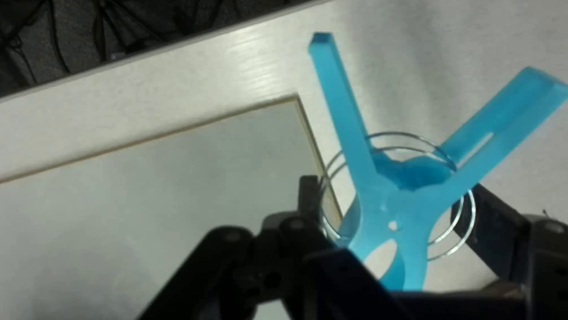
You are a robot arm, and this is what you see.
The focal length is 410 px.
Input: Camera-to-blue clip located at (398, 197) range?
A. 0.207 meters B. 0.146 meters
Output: B
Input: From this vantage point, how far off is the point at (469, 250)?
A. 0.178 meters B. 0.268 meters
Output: B
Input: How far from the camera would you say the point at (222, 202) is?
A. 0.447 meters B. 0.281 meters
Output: B
